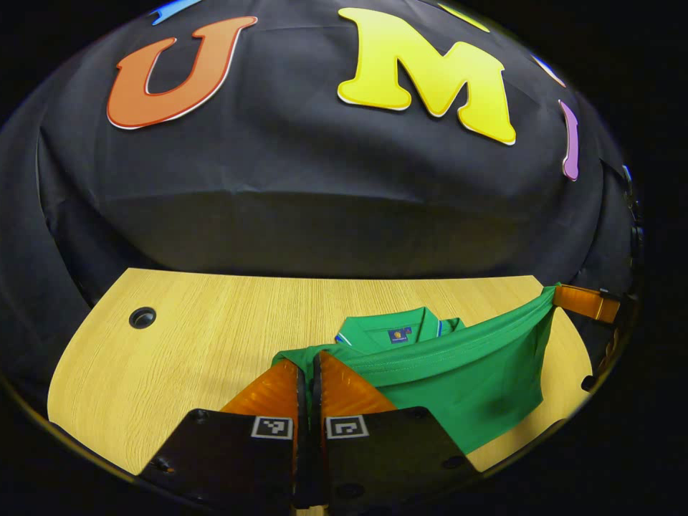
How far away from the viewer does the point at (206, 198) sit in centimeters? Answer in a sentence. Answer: By my estimate, the point at (206, 198) is 30 centimeters from the camera.
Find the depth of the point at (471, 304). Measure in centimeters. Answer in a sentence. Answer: From the viewpoint of this photo, the point at (471, 304) is 39 centimeters away.
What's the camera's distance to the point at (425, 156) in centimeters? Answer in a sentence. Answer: Measured from the camera, the point at (425, 156) is 30 centimeters away.
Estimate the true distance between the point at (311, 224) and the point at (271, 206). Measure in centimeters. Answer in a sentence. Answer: Going straight from the point at (311, 224) to the point at (271, 206) covers 7 centimeters.
